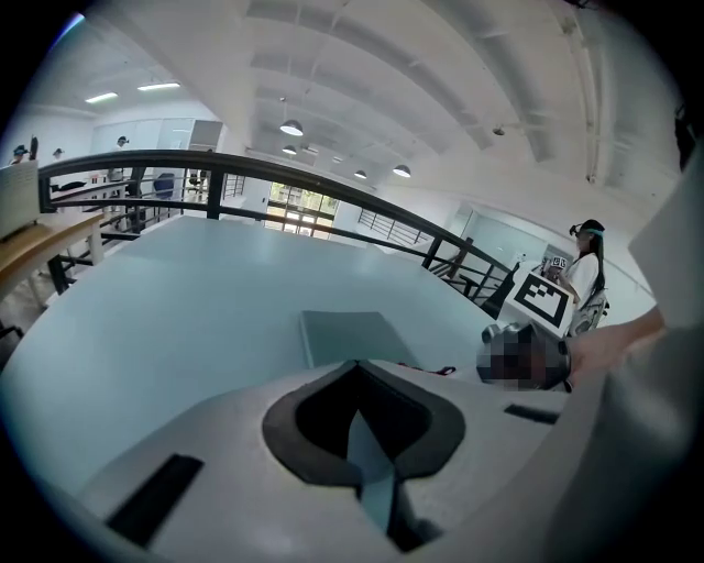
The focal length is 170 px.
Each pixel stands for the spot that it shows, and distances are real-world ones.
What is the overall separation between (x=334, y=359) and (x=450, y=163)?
17.874ft

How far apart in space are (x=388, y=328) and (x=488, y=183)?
469.5 cm

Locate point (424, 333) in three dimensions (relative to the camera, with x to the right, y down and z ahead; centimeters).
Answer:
(14.5, 11.6, 31.9)

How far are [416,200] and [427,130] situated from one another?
6.910ft

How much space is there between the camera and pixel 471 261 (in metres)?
4.402

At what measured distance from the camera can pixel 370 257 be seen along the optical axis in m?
0.727

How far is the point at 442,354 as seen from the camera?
0.273 metres

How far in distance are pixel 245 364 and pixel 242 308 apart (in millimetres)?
100

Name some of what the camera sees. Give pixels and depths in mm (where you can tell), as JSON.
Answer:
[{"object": "person", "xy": [584, 263]}, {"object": "notebook", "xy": [345, 334], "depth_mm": 241}]

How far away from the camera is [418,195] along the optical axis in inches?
185.75

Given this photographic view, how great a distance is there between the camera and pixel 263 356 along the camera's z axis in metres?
0.170

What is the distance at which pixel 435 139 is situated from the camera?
131.05 inches

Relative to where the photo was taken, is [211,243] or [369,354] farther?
[211,243]

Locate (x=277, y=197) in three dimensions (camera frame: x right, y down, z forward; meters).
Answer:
(-2.898, -3.084, 5.626)

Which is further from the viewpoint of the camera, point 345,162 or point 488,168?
point 345,162

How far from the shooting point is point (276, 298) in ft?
0.897

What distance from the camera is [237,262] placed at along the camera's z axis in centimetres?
32.9
